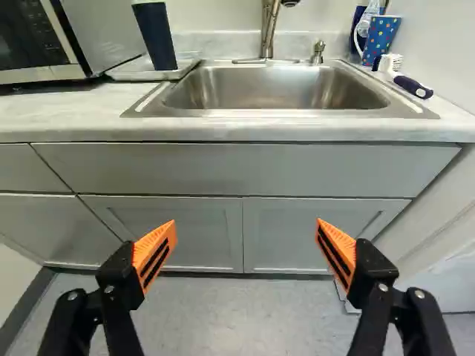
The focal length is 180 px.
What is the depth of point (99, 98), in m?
0.421
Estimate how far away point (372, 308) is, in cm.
9.3
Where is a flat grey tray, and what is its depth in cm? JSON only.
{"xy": [144, 72], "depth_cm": 49.2}
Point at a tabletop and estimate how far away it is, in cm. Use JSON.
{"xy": [66, 111], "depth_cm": 37.2}
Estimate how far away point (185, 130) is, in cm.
32.8
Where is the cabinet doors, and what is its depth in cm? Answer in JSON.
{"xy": [200, 233], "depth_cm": 62.4}
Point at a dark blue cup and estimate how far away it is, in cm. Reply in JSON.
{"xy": [155, 33], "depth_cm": 47.1}
